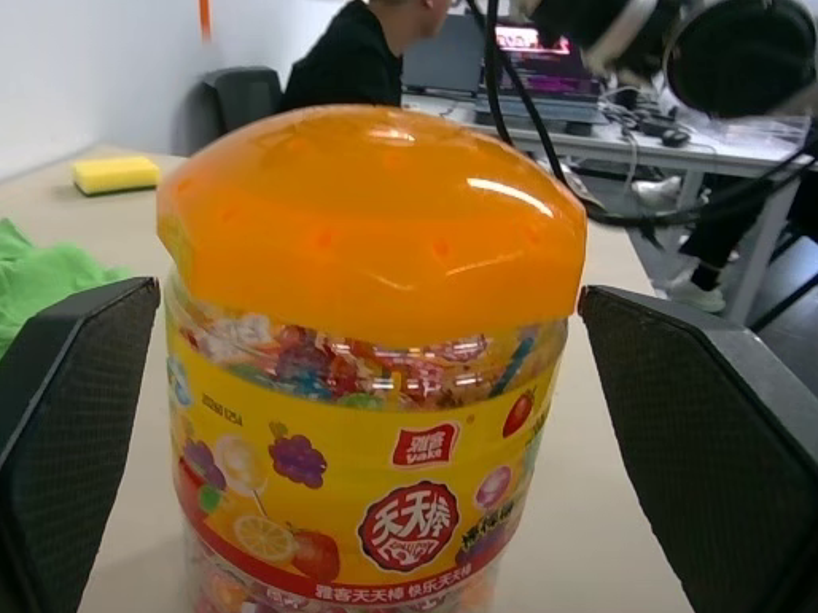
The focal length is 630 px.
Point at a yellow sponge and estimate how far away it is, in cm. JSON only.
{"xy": [116, 172], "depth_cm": 77.0}
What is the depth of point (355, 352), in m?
0.157
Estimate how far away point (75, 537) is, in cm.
6.9
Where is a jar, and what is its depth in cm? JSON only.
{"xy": [370, 359], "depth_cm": 15.8}
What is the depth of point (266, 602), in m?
0.204
